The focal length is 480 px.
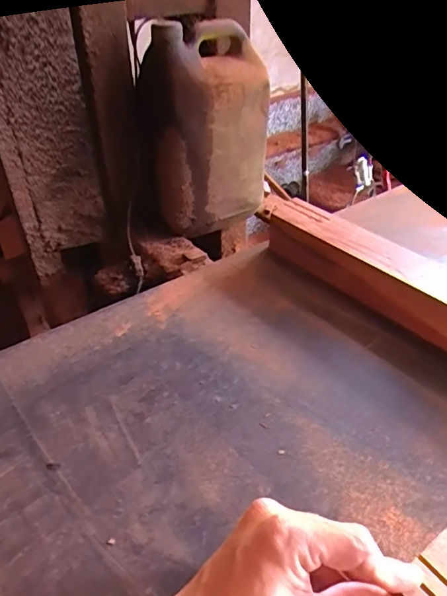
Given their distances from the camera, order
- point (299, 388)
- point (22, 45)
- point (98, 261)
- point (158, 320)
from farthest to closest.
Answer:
point (98, 261) > point (22, 45) > point (158, 320) > point (299, 388)

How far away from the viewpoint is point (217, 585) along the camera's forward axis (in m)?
0.258

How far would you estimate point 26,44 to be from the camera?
0.584 meters

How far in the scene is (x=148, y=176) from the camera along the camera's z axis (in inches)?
29.02

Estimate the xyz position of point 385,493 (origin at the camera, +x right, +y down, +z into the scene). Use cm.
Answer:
(12.4, 14.9, 36.5)

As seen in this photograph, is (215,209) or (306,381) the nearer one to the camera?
(306,381)

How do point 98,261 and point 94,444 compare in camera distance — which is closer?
point 94,444

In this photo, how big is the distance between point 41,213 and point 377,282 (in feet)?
1.566

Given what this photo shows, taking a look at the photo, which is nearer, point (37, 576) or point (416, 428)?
point (37, 576)

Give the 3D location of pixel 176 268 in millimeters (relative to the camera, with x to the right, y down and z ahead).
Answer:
(-66, -42, 680)

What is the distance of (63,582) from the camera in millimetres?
319

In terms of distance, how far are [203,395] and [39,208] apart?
0.408m

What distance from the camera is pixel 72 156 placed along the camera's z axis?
68.0 cm

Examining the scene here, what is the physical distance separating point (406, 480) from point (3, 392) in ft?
1.171

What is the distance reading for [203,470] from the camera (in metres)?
0.383

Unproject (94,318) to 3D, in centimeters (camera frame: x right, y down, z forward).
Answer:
(-14.2, 2.3, 52.7)

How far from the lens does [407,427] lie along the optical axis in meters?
0.411

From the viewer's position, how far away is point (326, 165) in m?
1.889

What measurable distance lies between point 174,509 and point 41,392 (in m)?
0.173

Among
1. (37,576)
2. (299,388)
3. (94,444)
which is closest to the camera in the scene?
(37,576)

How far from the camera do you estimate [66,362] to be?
1.547ft

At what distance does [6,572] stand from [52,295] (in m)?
0.514

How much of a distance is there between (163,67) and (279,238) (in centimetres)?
28.8
